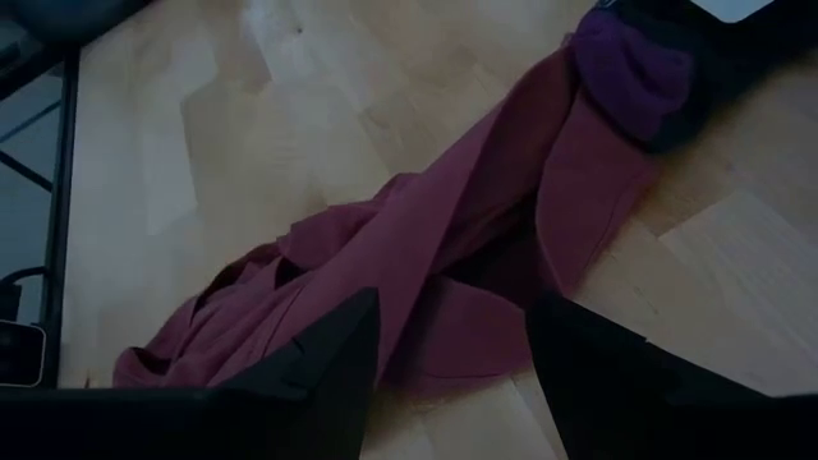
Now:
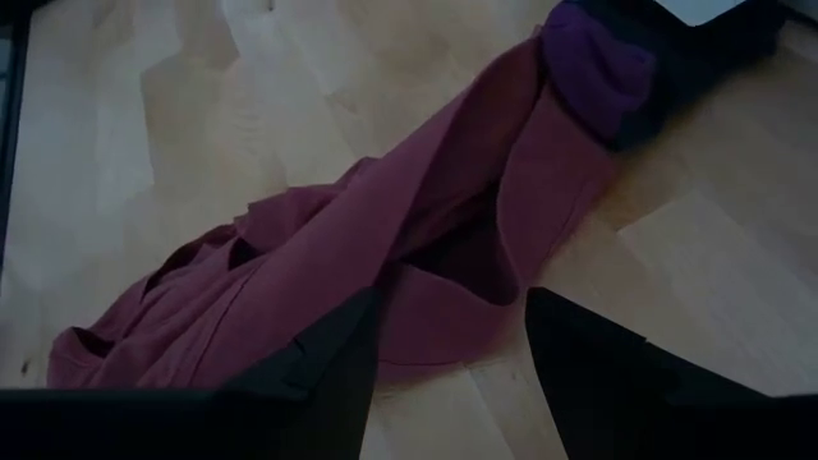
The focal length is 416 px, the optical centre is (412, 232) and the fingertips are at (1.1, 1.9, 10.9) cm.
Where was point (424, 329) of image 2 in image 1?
[468, 342]
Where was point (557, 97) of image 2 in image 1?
[592, 105]
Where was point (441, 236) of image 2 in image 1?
[481, 249]
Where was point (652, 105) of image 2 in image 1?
[691, 106]
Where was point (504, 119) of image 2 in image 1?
[539, 129]
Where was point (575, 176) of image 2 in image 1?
[614, 183]
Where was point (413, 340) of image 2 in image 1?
[456, 353]
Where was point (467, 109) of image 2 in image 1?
[502, 122]
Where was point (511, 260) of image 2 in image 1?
[553, 269]
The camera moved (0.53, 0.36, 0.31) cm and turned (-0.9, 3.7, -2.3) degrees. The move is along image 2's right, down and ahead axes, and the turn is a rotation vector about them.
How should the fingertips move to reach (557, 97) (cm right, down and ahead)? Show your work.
In image 1: (592, 105)
Lens distortion: small
Corrected for the turn = (592, 105) rotated by (0.9, -3.7, 2.3) degrees = (567, 108)
Disparity in y = 108 - 97 = 11 px
Pixels from centre = 108 - 232 = -124 px
Depth = (focal length * move down - pixels from centre * move ahead) / disparity = (416 * 0.36 - (-124) * 0.31) / 11 = (149.76 - (-38.44)) / 11 = 188.2 / 11 = 17.1 cm
Right of the camera = (x - centre x) * depth / focal length = (557 - 412) * 17.1 / 416 = 6.0 cm
Down from the camera = (y - centre y) * depth / focal length = (97 - 232) * 17.1 / 416 = -5.5 cm
Offset = (right, down, depth) - fingertips = (6.0, -5.5, 17.1) - (1.1, 1.9, 10.9) = (4.9, -7.4, 6.2) cm
Between the fingers? no
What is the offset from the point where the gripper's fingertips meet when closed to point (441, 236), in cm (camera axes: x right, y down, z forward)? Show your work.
In image 1: (481, 249)
Lens distortion: small
Corrected for the turn = (481, 249) rotated by (0.9, -3.7, 2.3) degrees = (453, 245)
Disparity in x = 453 - 441 = 12 px
Pixels from centre = 453 - 412 = 41 px
Depth = (focal length * move right - pixels from centre * move ahead) / disparity = (416 * 0.53 - 41 * 0.31) / 12 = (220.48 - 12.71) / 12 = 207.77 / 12 = 17.3 cm
Right of the camera = (x - centre x) * depth / focal length = (441 - 412) * 17.3 / 416 = 1.2 cm
Down from the camera = (y - centre y) * depth / focal length = (236 - 232) * 17.3 / 416 = 0.2 cm
Offset = (right, down, depth) - fingertips = (1.2, 0.2, 17.3) - (1.1, 1.9, 10.9) = (0.1, -1.7, 6.4) cm
Between the fingers? no
